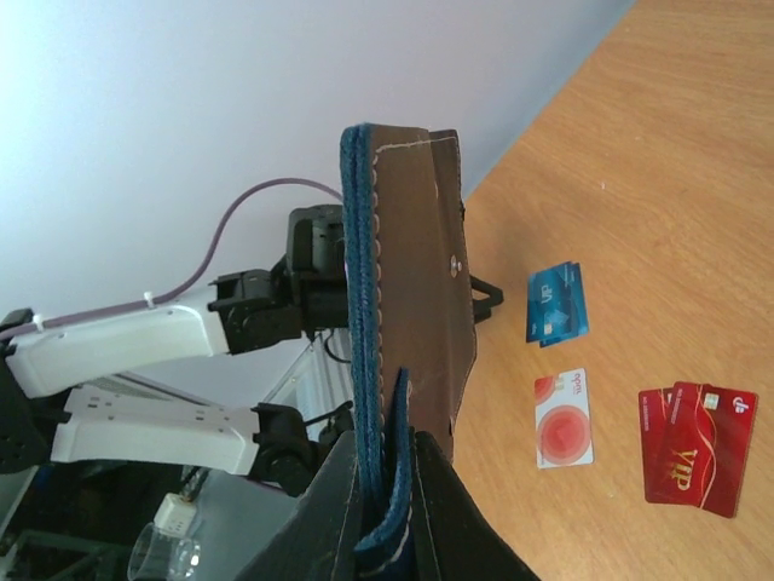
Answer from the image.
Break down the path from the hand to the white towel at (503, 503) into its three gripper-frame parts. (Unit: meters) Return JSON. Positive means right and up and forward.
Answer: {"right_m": null, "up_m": null, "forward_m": null}
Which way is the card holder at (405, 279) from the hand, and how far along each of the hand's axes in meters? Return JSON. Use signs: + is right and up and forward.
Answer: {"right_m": 0.00, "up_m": 0.03, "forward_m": 0.02}
